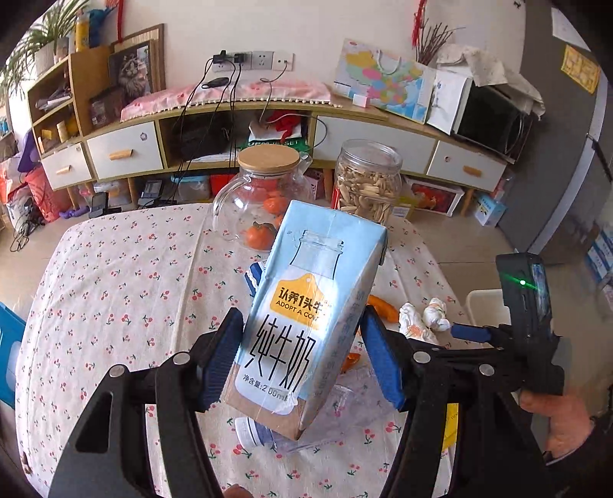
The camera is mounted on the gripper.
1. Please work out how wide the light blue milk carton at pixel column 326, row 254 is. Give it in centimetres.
5 cm
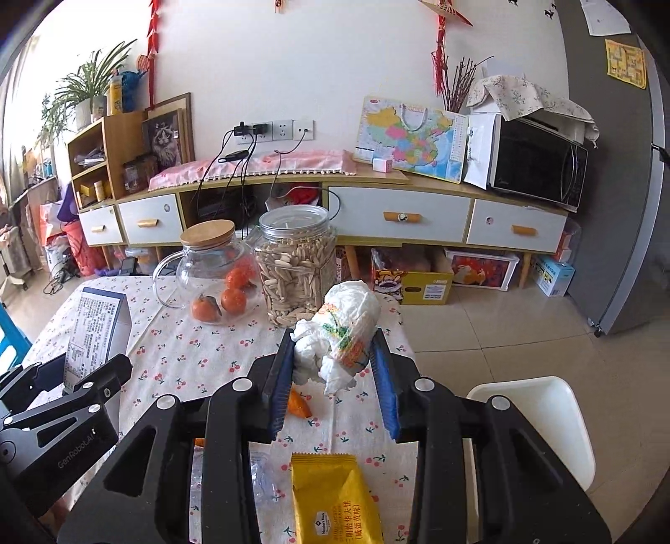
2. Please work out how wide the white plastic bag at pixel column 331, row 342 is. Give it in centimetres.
3 cm
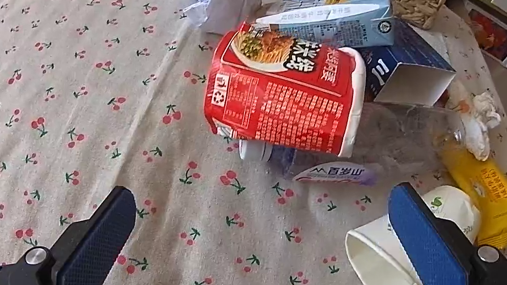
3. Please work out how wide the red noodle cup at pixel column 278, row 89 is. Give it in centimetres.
9 cm
